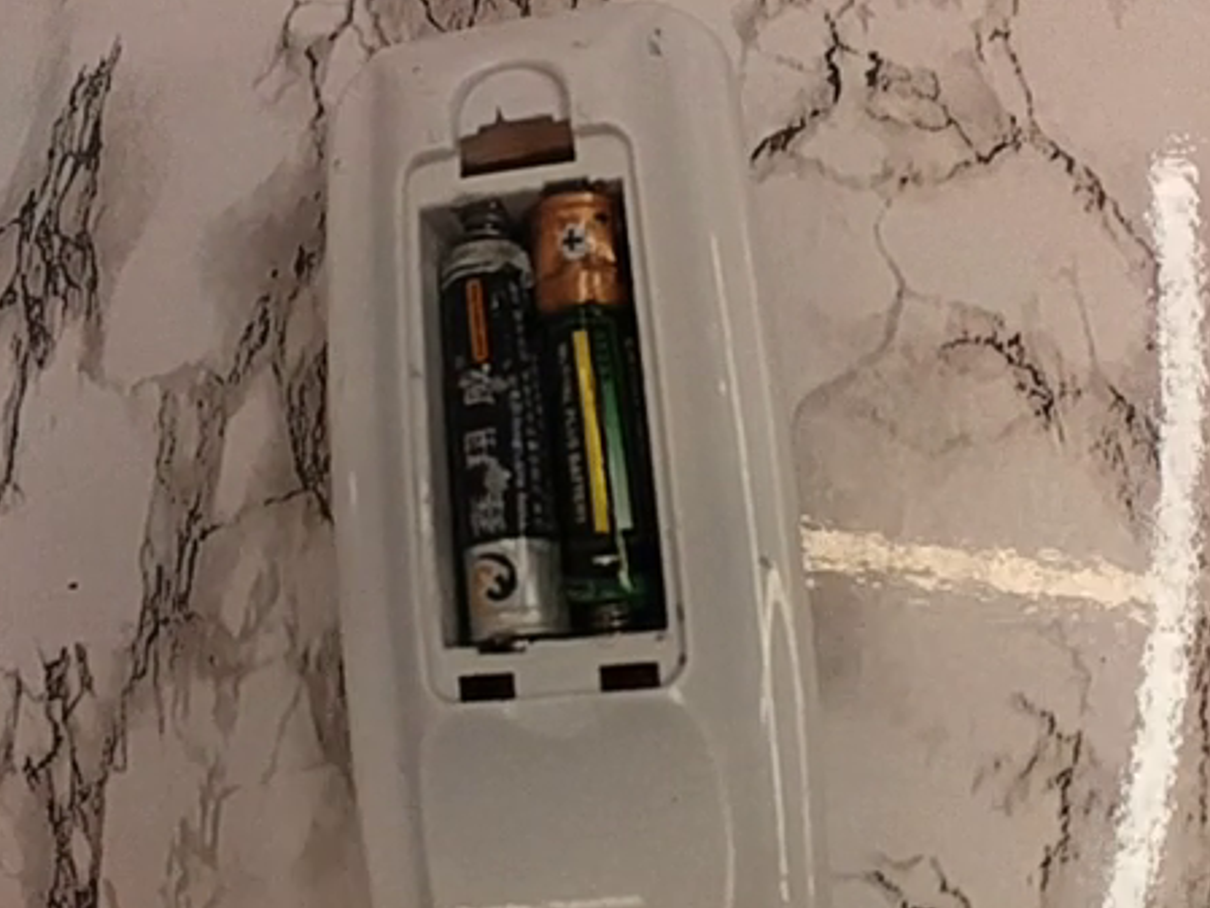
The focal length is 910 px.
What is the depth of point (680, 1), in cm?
13.5
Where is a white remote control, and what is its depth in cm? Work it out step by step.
Location: (572, 639)
Edge pixels: (341, 609), (797, 567)
Apparent span = √((797 - 341)² + (609 - 567)²) = 458 px
Physical span ≈ 4.6 cm
Distance = focal length · physical span / apparent span = 910 · 4.6 / 458 = 9.1 cm
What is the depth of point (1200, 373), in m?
0.12
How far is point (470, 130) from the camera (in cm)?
9.3
